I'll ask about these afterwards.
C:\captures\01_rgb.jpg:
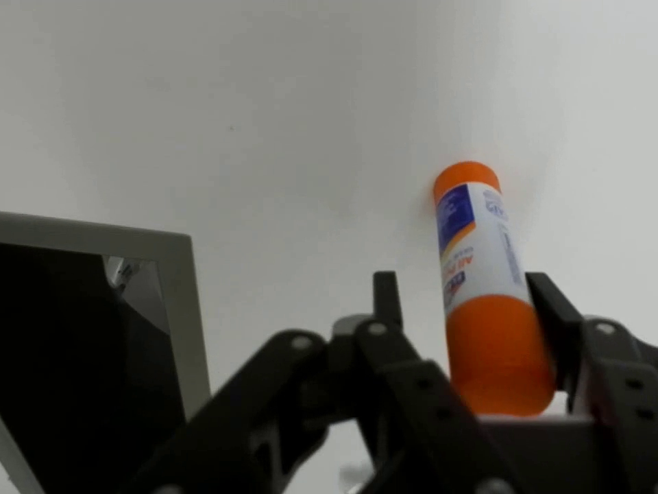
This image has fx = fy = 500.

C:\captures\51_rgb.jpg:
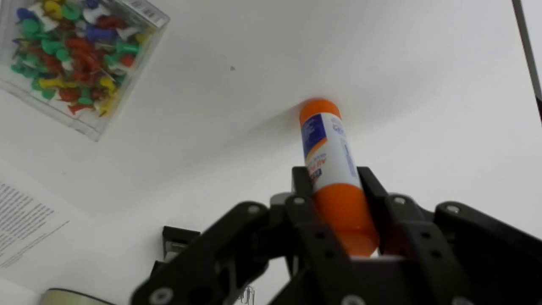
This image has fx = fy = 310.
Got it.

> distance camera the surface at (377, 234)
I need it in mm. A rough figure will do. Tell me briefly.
Roughly 133 millimeters from the viewpoint.
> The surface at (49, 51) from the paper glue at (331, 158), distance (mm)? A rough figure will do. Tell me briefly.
The distance is about 163 millimeters.
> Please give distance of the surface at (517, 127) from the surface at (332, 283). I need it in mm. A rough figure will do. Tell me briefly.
I get 209 millimeters.
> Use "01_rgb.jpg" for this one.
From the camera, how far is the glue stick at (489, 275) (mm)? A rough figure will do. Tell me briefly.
148 millimeters.
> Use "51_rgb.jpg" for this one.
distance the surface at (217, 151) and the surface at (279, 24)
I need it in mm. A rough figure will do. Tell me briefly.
The distance is about 107 millimeters.
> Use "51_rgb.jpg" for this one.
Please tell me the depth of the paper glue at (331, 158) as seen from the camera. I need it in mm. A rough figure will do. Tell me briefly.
Approximately 158 millimeters.
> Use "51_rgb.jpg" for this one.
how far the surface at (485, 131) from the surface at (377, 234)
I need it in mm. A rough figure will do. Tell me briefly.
The distance is about 139 millimeters.
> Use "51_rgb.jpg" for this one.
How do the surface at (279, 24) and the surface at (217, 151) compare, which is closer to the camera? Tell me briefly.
the surface at (279, 24)
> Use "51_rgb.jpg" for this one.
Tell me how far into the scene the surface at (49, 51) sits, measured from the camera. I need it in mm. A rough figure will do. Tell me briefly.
Somewhere near 169 millimeters.
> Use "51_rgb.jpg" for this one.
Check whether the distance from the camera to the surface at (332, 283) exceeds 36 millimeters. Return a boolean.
True
